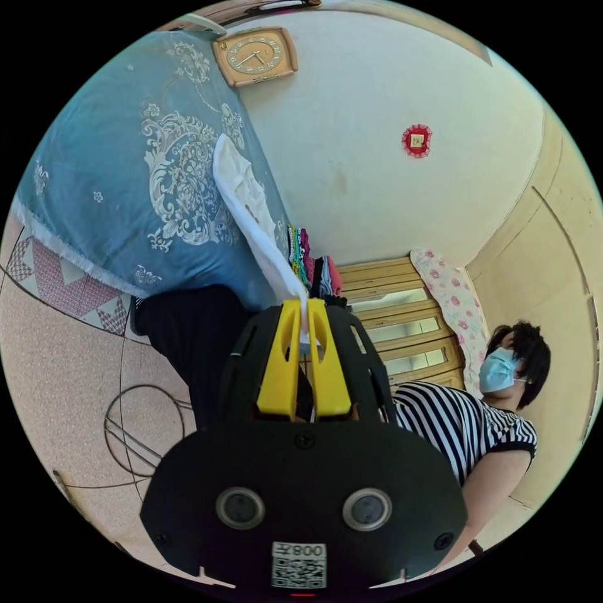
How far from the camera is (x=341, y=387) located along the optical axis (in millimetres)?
67

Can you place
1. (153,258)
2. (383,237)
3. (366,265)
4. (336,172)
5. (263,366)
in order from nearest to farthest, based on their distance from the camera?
(263,366)
(153,258)
(336,172)
(383,237)
(366,265)

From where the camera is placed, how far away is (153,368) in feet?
1.87

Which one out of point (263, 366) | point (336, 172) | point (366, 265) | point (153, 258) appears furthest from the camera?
point (366, 265)

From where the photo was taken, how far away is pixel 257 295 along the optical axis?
58.8cm

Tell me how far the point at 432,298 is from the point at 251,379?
2223 millimetres

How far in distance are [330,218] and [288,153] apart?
684 millimetres

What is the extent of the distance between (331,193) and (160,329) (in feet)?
4.51

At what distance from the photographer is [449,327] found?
152.1 cm

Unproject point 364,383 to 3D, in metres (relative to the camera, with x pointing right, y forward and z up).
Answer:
(0.027, 0.067, -0.035)

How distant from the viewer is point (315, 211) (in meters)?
1.36

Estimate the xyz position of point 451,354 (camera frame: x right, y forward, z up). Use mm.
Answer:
(1606, 1417, -556)

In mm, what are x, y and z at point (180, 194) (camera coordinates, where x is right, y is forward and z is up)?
(-243, 265, 215)

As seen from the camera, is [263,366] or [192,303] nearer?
[263,366]

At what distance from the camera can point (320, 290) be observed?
1596 mm

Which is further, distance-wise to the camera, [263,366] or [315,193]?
[315,193]

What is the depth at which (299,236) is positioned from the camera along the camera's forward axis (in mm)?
1262

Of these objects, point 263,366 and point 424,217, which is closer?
point 263,366

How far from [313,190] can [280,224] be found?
0.40 meters

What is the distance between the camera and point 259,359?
7.8cm

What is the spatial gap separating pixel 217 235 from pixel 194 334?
0.25m

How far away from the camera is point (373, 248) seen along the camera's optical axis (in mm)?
1861

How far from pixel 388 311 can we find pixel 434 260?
37.10 inches
